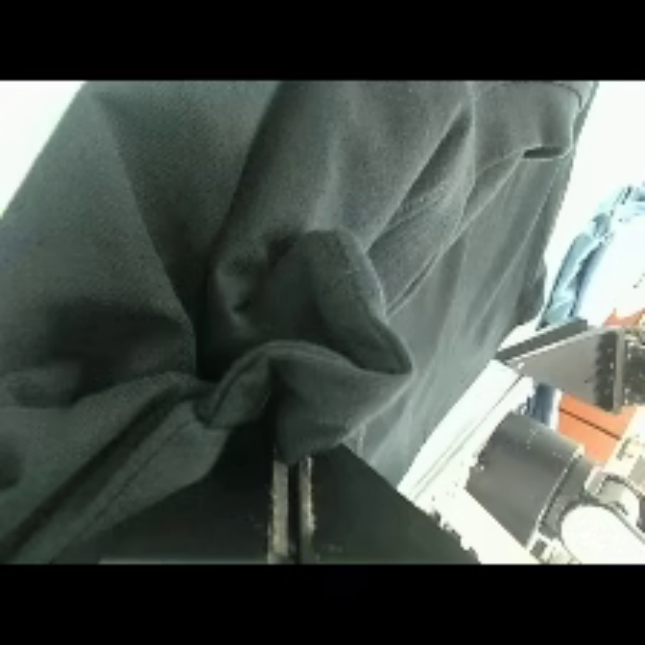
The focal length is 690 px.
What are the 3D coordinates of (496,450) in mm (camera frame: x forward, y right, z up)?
(638, 181, -108)

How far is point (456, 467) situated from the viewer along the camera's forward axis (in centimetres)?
60.1

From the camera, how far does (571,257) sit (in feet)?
2.042

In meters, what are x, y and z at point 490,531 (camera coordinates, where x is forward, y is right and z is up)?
(0.568, 0.156, -0.162)

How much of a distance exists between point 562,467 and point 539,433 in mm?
41

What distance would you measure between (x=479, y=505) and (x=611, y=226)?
28.7cm

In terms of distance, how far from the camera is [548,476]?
61.2 centimetres

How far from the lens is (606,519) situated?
0.572 meters

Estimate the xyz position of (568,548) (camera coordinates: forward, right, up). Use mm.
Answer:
(583, 226, -181)

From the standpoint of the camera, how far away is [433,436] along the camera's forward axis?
52.8 cm

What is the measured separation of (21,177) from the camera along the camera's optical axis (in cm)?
14.4

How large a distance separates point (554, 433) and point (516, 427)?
3.5 cm

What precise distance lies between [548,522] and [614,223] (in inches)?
11.15

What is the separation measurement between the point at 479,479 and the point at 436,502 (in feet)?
0.228

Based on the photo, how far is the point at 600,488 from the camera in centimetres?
61.1

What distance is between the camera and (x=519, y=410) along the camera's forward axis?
0.685m

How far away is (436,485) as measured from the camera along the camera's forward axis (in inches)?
22.74

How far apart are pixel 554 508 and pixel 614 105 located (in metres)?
0.337
